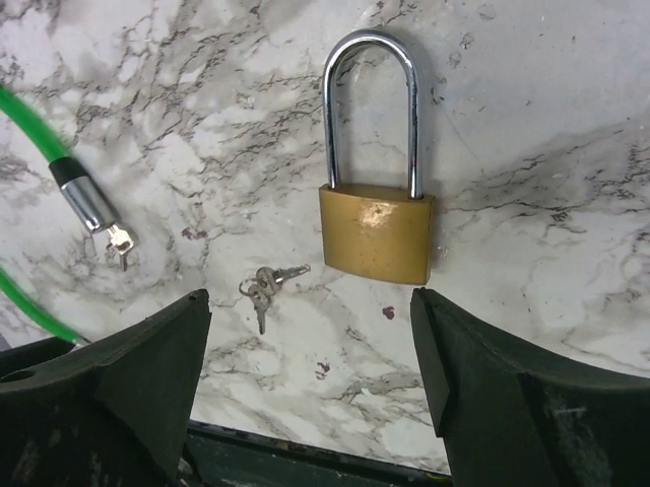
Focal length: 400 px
To grasp the padlock located at x=378, y=227, the jaws have to slide right.
Along where the gripper points, the separation between its tips and the padlock located at x=378, y=227 is 0.047 m.
